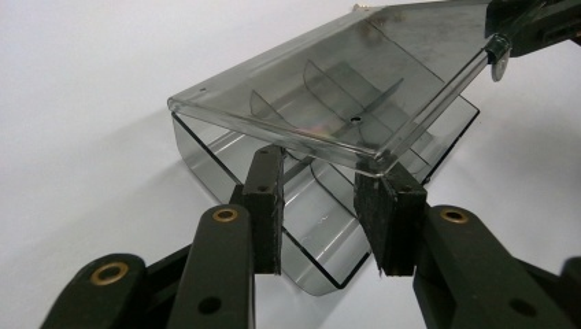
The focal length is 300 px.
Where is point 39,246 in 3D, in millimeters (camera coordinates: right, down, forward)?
(-127, 41, 149)

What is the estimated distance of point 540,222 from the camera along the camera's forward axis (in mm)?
242

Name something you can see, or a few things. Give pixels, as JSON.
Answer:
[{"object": "lid", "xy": [329, 96]}]

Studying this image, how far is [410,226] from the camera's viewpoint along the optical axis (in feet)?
0.242

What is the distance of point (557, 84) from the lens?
364 millimetres

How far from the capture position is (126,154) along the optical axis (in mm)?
184

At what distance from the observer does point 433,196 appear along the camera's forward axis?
0.752ft

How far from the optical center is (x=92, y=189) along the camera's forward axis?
0.168m

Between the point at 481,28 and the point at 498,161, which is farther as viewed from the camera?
the point at 498,161

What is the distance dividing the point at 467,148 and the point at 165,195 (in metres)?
0.253

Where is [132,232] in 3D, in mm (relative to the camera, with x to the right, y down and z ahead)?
(-87, 37, 162)

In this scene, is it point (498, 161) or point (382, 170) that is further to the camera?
point (498, 161)

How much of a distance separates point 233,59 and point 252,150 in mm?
92

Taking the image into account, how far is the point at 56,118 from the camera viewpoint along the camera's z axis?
0.185 metres

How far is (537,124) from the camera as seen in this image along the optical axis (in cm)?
31.3

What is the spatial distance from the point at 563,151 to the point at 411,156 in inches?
7.50

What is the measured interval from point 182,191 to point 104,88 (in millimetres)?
96

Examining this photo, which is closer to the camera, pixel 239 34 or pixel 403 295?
pixel 403 295
